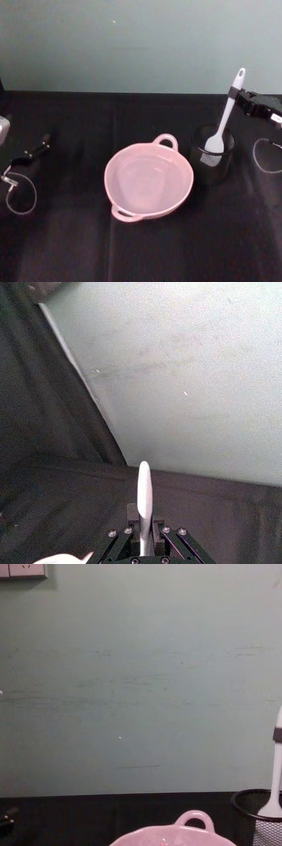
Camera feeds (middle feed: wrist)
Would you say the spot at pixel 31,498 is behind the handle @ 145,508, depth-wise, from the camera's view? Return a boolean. true
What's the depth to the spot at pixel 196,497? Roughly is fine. approximately 40 cm
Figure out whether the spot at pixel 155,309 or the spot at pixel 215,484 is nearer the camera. the spot at pixel 215,484
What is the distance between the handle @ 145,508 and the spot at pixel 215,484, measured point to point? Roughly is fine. approximately 29 cm
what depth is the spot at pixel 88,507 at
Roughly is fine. approximately 49 cm
